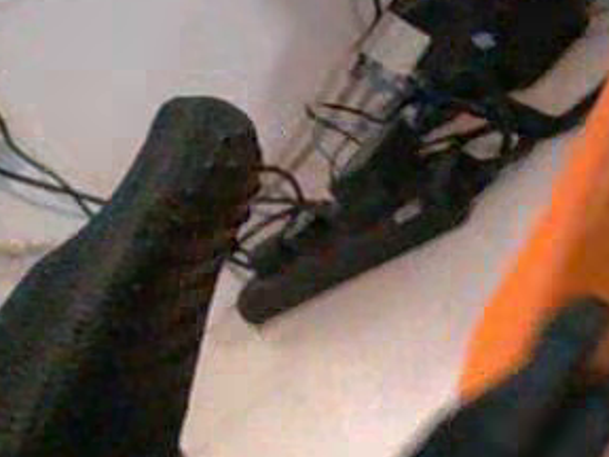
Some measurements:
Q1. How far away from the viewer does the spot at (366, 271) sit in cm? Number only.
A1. 64.0

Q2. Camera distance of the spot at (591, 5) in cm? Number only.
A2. 68.1

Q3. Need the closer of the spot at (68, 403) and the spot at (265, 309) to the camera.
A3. spot at (68, 403)

